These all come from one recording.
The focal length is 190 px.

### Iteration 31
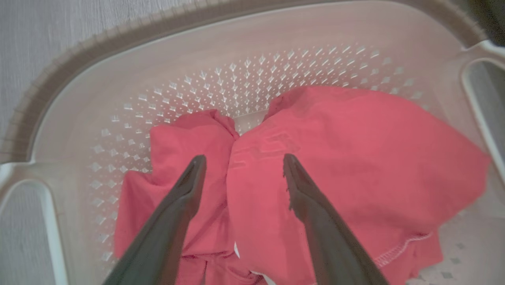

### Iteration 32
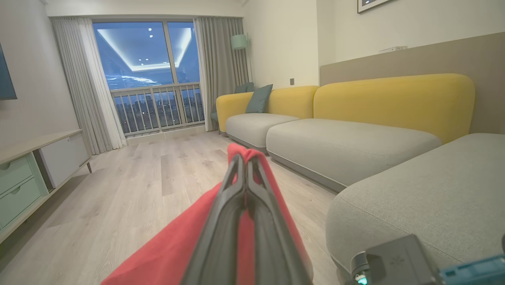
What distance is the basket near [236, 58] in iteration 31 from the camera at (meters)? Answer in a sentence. Measured from the camera, the basket near [236, 58] in iteration 31 is 0.165 meters away.
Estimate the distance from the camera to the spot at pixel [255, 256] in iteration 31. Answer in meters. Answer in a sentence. Relative to the camera, the spot at pixel [255, 256] in iteration 31 sits at a depth of 0.140 meters.
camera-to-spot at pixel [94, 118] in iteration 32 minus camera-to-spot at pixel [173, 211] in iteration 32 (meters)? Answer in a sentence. With the spot at pixel [173, 211] in iteration 32 set to zero depth, the spot at pixel [94, 118] in iteration 32 sits at 1.796 meters.
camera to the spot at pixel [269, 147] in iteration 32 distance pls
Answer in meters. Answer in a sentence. The scene depth at the spot at pixel [269, 147] in iteration 32 is 1.955 meters.
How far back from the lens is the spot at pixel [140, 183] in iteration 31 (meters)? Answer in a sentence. From where the picture was taken, the spot at pixel [140, 183] in iteration 31 is about 0.175 meters away.
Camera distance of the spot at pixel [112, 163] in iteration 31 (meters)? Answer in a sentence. The photo places the spot at pixel [112, 163] in iteration 31 at a depth of 0.169 meters.
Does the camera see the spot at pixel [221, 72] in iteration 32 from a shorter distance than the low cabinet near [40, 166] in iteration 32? no
